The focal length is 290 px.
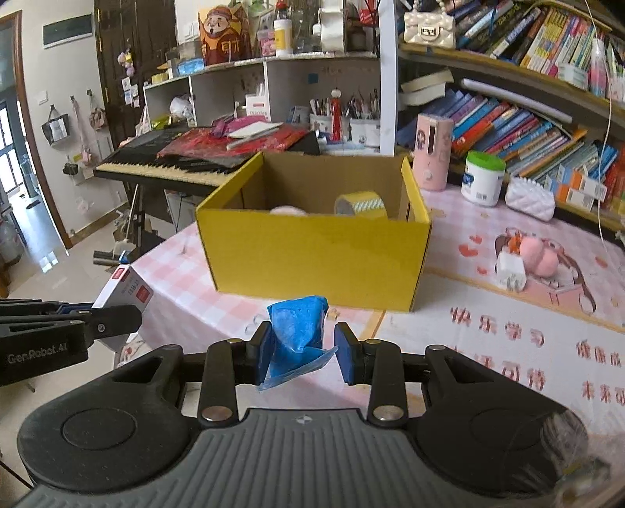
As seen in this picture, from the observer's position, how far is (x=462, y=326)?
0.957ft

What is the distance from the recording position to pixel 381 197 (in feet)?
1.484

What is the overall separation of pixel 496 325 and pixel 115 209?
2799mm

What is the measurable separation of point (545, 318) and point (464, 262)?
15.3 cm

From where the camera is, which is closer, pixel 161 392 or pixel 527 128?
pixel 161 392

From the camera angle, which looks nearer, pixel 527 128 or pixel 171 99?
pixel 527 128

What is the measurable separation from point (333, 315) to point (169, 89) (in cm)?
143.9

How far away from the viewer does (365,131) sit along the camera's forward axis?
845 mm

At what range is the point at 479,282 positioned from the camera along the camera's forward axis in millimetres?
348

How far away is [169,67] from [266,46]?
0.584 m

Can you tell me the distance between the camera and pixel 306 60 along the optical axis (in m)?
0.907

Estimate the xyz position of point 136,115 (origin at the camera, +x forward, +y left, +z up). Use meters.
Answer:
(1.658, 1.182, 1.031)

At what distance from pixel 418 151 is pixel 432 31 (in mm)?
296

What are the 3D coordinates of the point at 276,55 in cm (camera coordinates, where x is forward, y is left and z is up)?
(74.2, 7.7, 63.1)

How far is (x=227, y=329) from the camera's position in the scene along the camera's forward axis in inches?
12.29

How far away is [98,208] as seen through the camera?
2087 mm

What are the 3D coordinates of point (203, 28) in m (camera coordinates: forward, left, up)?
(0.726, 0.337, 0.793)

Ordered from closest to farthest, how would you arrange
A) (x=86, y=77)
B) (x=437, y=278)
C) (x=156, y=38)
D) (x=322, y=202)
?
(x=437, y=278)
(x=322, y=202)
(x=156, y=38)
(x=86, y=77)

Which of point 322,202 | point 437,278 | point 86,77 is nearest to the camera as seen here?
point 437,278

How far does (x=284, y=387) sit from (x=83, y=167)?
2486 millimetres

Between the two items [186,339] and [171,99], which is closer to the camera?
[186,339]

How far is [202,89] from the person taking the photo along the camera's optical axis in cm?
100.7

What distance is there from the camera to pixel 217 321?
1.053 feet
